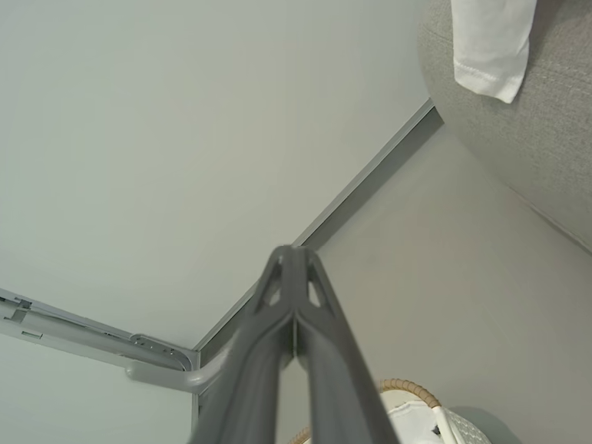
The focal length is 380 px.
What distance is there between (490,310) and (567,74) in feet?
1.29

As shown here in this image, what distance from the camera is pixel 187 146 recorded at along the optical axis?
69.0 cm

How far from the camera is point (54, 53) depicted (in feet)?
1.83

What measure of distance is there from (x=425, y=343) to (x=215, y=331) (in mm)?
576

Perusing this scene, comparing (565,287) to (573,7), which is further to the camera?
(565,287)

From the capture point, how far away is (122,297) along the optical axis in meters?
0.85

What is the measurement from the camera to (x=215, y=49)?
2.000ft

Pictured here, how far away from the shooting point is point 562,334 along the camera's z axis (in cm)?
45.6

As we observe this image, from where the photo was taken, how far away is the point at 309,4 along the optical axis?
23.62 inches

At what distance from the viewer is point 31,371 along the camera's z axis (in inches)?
26.41

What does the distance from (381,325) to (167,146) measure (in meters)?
0.50

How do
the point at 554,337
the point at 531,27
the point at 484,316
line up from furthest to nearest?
the point at 484,316
the point at 554,337
the point at 531,27

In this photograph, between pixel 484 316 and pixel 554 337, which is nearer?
pixel 554 337

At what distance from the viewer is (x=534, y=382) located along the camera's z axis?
0.46m

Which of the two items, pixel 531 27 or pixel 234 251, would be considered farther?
pixel 234 251

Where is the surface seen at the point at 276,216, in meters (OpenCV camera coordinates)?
(-0.043, -0.012, 0.811)

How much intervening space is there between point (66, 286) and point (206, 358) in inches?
16.39

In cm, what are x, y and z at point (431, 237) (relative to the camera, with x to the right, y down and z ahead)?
(23.9, 2.8, 67.1)

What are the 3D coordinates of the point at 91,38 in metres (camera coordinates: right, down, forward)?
(-0.313, -0.283, 0.561)

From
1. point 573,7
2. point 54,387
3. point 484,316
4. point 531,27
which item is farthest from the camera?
point 54,387

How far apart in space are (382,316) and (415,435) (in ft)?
0.76

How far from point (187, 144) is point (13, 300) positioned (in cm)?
53.9

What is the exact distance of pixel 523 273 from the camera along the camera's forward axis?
525 millimetres
